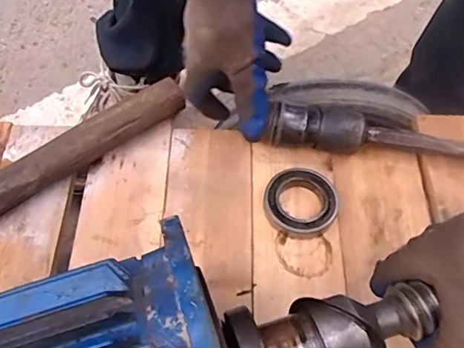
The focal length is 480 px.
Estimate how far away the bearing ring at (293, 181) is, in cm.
45.0
